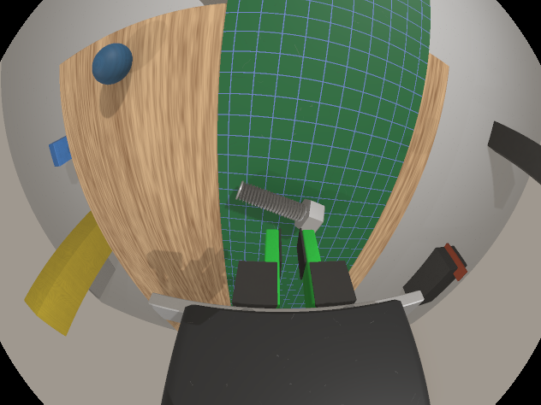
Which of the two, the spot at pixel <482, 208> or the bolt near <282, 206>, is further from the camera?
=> The spot at pixel <482, 208>
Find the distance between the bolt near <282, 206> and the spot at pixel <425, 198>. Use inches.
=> Roughly 66 inches
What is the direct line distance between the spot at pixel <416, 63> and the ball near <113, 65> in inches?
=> Roughly 11 inches
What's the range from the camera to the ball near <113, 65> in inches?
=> Roughly 4 inches
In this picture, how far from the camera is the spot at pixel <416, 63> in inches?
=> Roughly 4 inches
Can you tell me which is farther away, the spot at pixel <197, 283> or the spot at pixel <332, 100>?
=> The spot at pixel <197, 283>
